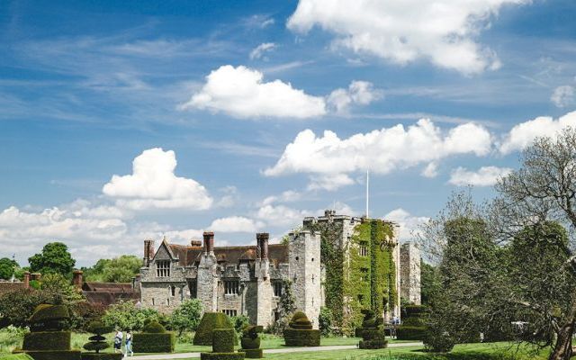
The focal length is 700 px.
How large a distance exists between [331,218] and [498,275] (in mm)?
28902

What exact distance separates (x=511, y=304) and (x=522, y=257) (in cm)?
246

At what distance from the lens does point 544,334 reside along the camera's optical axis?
1196 inches

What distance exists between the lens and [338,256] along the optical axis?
5772 cm

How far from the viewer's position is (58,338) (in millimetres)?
32094

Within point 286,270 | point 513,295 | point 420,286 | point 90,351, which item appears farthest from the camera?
point 420,286

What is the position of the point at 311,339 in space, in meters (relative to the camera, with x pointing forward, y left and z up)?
(44.09, -1.50, -10.06)

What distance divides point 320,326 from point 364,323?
1178 centimetres

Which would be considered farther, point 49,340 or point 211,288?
point 211,288

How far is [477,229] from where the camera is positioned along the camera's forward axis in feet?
104

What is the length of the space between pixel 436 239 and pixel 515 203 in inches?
158

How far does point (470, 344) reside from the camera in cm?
4288

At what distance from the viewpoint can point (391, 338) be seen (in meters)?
49.9

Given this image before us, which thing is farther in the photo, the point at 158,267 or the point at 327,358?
the point at 158,267

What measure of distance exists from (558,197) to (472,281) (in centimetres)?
525

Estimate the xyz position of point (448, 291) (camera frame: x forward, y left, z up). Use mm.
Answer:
(30609, -7022, -4858)

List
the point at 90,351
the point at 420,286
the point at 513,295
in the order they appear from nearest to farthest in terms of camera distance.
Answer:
the point at 513,295 → the point at 90,351 → the point at 420,286

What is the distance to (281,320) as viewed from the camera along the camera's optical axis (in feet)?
181

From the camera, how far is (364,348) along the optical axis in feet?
131

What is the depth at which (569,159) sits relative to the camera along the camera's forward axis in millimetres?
30922

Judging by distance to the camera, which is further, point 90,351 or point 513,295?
point 90,351

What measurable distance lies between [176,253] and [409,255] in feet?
72.0

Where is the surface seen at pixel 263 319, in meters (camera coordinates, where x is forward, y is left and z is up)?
(55.97, 1.98, -11.19)
